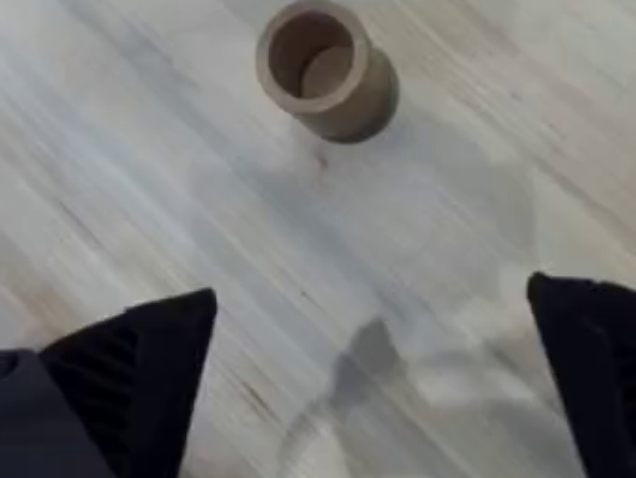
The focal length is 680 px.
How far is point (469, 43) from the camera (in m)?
0.377
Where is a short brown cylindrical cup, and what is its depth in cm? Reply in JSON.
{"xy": [310, 83], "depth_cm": 38.5}
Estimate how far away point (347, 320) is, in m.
0.377
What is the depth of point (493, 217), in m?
0.366
